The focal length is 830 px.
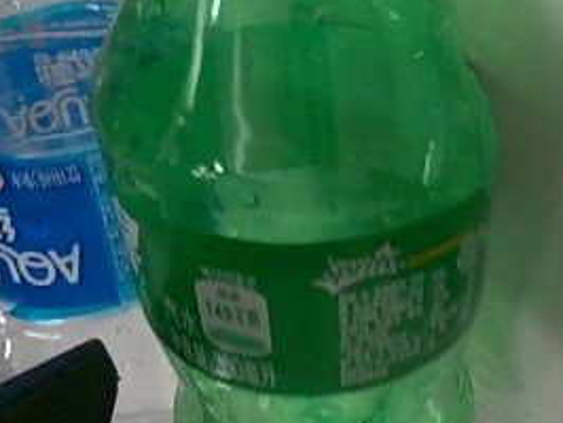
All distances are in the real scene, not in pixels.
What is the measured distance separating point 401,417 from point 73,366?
54 millimetres

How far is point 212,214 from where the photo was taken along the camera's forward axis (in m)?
0.110

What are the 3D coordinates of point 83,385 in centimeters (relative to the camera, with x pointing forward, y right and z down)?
(13.8, -3.2, 2.8)

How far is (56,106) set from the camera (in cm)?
15.3

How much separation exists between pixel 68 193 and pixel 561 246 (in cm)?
9.0

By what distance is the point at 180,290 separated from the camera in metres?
0.122

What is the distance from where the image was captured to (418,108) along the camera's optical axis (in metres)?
0.109

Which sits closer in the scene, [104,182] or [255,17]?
[255,17]

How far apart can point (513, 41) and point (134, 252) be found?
68 millimetres

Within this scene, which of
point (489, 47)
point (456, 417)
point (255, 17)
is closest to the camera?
point (255, 17)

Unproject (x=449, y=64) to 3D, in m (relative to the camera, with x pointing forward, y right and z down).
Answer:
(0.114, 0.023, -0.020)

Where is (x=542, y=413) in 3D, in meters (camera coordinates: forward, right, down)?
(0.173, 0.057, 0.044)

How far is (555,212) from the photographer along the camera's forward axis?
5.65 inches

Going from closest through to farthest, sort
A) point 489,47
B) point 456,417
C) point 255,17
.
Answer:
point 255,17
point 489,47
point 456,417

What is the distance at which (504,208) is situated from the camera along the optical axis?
0.498ft

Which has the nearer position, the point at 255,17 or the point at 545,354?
the point at 255,17

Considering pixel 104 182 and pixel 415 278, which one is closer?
pixel 415 278

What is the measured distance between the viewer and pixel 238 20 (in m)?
0.103

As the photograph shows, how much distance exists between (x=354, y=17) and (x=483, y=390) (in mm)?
109

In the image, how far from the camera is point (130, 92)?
0.113 m

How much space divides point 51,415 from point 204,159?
4.7cm

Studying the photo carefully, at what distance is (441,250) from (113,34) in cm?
5.4

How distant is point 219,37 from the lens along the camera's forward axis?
0.342ft
